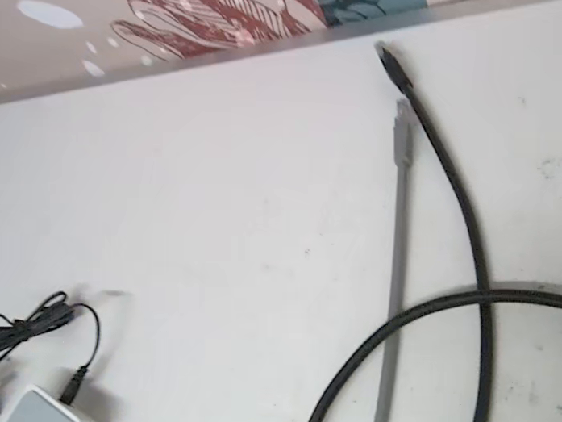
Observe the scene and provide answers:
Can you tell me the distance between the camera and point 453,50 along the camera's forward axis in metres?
0.365

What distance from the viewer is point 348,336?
289 millimetres

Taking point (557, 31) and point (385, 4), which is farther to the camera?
point (385, 4)

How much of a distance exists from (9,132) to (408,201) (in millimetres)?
468

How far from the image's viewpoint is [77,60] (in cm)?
63.8

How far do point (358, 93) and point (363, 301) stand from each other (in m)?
0.152

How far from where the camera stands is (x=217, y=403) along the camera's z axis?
0.310 m

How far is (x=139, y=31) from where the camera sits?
57.2 cm

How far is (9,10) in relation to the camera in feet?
2.009

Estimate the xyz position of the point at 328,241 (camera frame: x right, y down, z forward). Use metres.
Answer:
(0.031, 0.019, 0.332)

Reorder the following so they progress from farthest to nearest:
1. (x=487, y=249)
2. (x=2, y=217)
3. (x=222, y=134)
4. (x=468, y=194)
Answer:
(x=2, y=217) → (x=222, y=134) → (x=468, y=194) → (x=487, y=249)

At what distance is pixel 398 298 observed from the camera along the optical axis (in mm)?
285

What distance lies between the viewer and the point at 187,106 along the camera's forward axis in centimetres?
48.5

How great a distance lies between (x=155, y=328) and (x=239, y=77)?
20.5cm

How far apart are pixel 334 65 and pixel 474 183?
6.18 inches

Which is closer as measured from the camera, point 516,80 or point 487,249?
point 487,249

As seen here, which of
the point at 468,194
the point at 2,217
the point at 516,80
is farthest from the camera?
the point at 2,217

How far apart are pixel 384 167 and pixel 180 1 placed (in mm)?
275

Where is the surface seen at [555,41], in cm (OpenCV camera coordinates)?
(16.7, -9.4, 32.5)

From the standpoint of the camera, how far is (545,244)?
10.22 inches

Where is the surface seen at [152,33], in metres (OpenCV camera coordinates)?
(-0.115, -0.151, 0.565)

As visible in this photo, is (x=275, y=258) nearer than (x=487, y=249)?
No

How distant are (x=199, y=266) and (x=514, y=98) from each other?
0.734 feet
